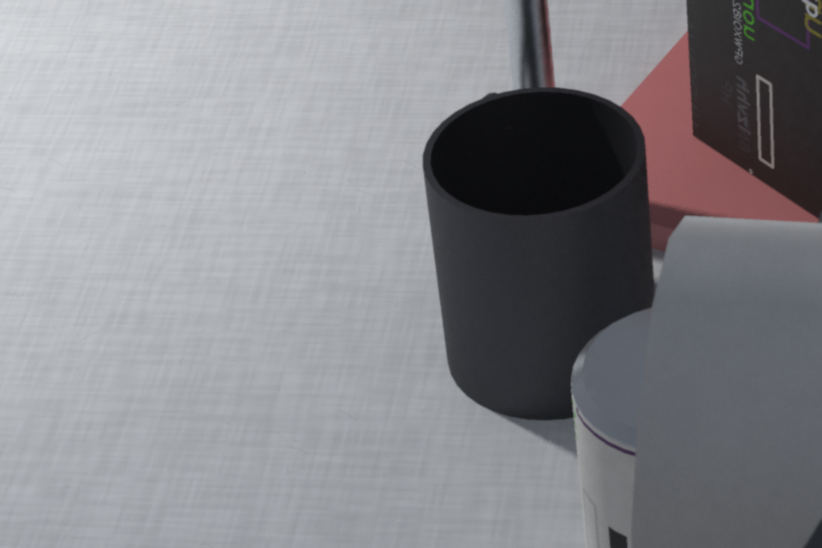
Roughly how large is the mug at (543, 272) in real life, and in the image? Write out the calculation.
Physical size ≈ 12.8 cm
Edges: (528, 88), (555, 419)
Size in the image = √((555 - 528)² + (419 - 88)²) = 332 px
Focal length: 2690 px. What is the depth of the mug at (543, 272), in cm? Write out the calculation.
Depth = focal length · physical size / size in the image = 2690 · 12.8 / 332 = 103.7 cm
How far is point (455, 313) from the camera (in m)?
1.03
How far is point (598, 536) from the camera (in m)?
0.92
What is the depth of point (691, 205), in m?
1.12
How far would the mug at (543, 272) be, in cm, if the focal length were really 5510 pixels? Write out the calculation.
Depth = focal length · physical size / size in the image = 5510 · 12.8 / 332 = 212.4 cm
